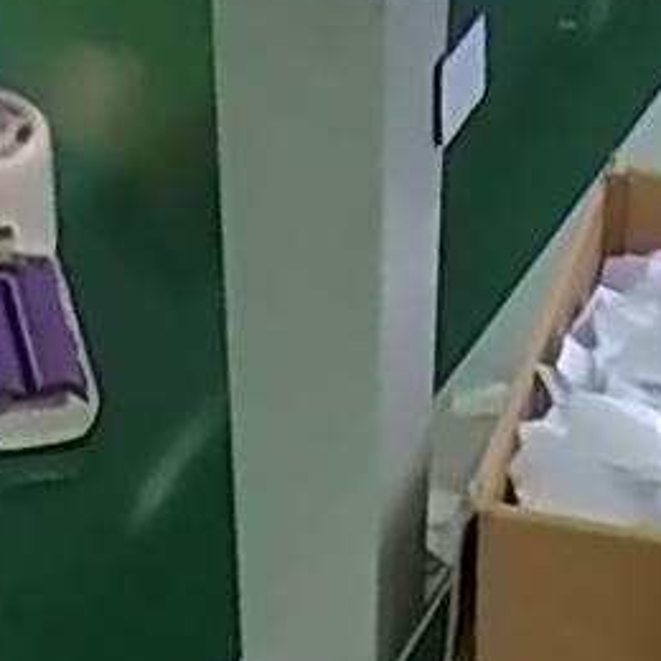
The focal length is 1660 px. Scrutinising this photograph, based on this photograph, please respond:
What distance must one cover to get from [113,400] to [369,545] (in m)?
0.164

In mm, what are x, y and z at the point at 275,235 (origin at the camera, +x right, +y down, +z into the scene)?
(-12, -21, 383)

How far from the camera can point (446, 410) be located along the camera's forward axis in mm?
572

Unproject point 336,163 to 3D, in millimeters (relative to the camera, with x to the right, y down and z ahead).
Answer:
(2, -36, 368)

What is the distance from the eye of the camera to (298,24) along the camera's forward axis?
349 millimetres

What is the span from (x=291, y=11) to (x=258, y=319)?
0.263 feet

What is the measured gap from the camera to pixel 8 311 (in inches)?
22.98

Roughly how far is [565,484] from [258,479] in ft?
0.257

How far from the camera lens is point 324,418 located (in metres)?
0.407

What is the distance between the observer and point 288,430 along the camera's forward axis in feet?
1.350

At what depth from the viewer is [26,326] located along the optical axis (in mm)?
580

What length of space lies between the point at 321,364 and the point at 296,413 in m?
0.016

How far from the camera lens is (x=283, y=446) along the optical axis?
41.5cm

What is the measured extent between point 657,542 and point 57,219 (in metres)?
0.332

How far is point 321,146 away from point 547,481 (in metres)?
0.113

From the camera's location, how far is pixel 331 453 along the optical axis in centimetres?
41.2

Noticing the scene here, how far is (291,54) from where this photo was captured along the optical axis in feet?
1.161

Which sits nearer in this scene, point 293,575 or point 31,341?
point 293,575

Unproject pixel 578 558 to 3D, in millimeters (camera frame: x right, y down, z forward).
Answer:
(61, 56, 400)
